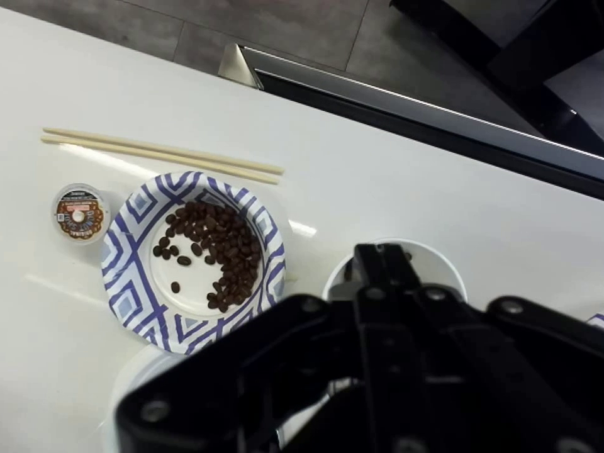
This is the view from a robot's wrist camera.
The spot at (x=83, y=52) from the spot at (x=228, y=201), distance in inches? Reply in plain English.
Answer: 7.4 inches
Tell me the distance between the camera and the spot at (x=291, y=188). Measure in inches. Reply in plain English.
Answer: 15.6 inches, roughly.
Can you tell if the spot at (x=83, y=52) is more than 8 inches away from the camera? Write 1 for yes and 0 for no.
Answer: 1
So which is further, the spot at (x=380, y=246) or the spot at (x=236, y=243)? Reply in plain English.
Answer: Probably the spot at (x=236, y=243).
